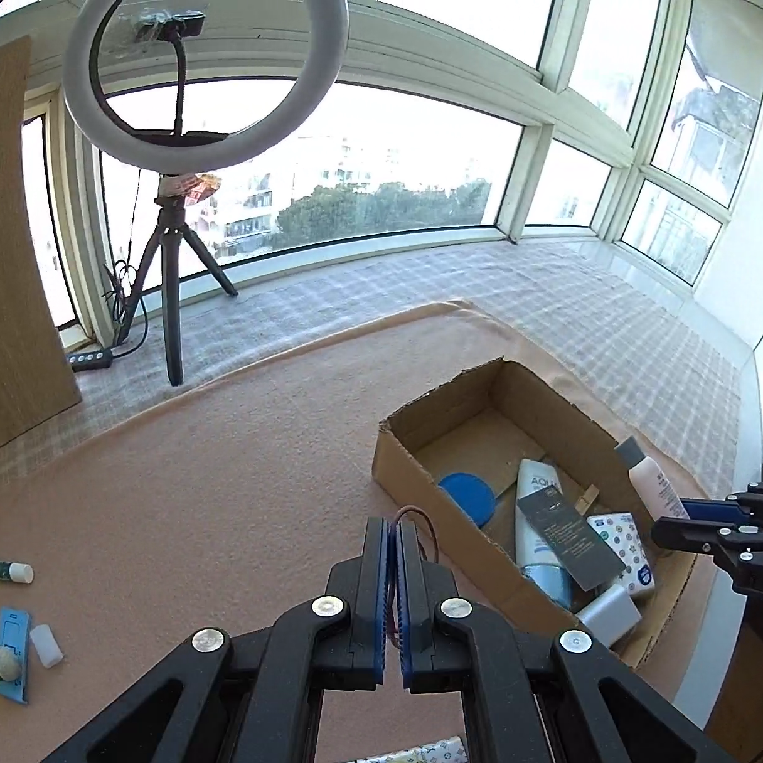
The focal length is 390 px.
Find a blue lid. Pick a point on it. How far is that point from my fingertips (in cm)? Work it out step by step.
Where the fingertips would meet: pixel (389, 525), depth ≈ 13.1 cm
Blue lid: pixel (467, 488), depth ≈ 32.8 cm
Forward = object depth - fingertip depth = 32.8 - 13.1 = 19.7 cm
Right of the fingertips ≈ 6.7 cm
Down from the fingertips ≈ 2.0 cm
Straight-line distance = √(forward² + right² + down²) = √(19.7² + 6.7² + 2.0²) = 20.9 cm
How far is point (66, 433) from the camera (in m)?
0.31
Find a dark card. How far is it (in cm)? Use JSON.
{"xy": [588, 559], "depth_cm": 26.8}
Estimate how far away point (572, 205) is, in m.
1.09
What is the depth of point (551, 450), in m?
0.39
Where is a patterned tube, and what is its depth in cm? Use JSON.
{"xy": [442, 752], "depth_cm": 18.5}
